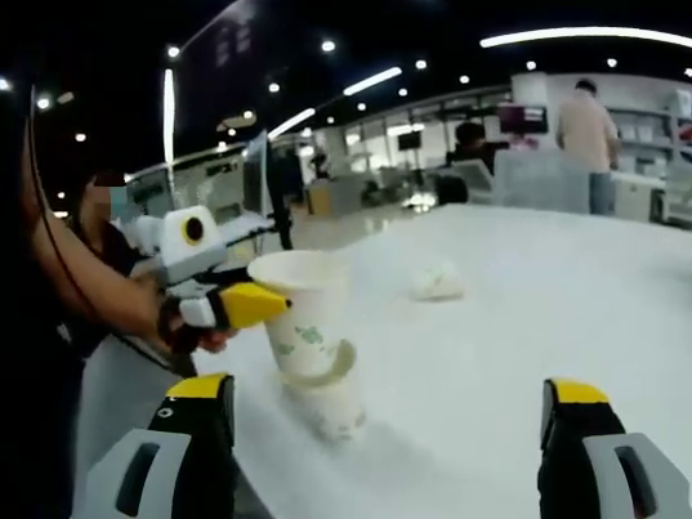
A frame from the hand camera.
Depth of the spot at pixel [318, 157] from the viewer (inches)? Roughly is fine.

That's 230 in.

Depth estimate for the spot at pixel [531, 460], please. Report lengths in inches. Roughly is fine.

The camera is 6 in from the spot at pixel [531, 460].

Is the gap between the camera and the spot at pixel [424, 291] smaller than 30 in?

yes

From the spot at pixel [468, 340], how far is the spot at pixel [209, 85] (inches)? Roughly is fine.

Looks like 183 in.

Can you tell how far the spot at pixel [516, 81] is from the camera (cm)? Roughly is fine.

Somewhere near 347 cm.

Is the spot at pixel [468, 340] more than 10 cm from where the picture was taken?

yes

